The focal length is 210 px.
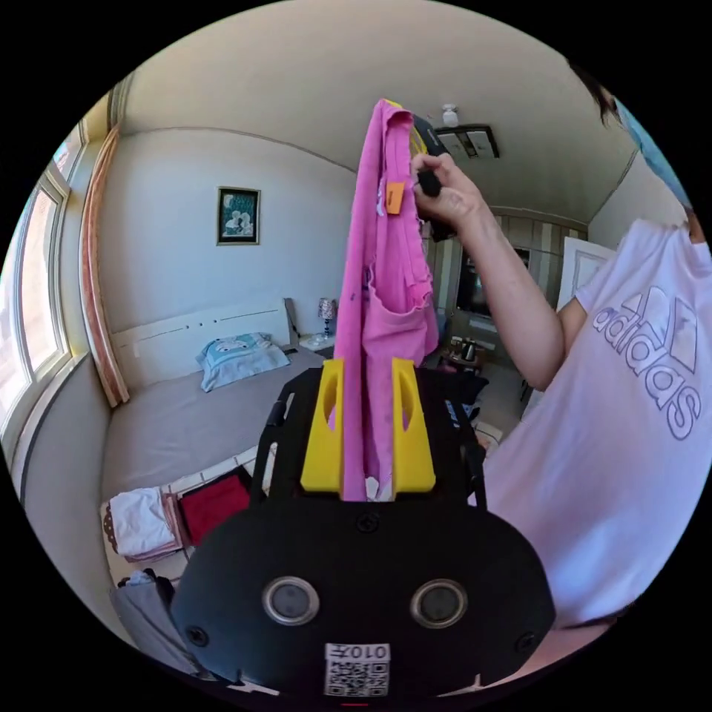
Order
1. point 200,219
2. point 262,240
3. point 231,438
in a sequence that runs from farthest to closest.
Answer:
point 262,240
point 200,219
point 231,438

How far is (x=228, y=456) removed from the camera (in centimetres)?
94.2

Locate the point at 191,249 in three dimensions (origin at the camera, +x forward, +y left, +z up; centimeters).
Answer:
(154.0, 174.9, 117.0)

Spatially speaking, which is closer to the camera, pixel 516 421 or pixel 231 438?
pixel 231 438

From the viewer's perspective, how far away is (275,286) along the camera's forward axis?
2.420 metres

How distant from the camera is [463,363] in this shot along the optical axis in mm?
2904

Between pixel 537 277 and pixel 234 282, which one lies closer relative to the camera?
pixel 234 282

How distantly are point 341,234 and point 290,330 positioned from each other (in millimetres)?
1728

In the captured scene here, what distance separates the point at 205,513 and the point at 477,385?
1460mm

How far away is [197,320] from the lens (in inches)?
70.16

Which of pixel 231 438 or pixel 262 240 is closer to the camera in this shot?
pixel 231 438

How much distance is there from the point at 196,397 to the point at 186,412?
0.223 meters

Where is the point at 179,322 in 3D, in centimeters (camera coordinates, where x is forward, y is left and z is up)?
(163.7, 186.5, 40.8)

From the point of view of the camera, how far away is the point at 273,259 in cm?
228.3

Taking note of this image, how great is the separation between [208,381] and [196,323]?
73.5 centimetres

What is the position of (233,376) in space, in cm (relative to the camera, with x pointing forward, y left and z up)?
(170.7, 116.3, -13.5)

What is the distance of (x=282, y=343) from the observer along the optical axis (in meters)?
2.568

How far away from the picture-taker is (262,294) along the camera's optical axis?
2.318 metres

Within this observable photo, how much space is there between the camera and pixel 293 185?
2066 mm

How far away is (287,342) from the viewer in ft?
8.648

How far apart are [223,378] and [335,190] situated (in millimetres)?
3066

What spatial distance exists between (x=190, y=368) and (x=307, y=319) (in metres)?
1.696

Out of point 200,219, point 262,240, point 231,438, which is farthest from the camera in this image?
point 262,240
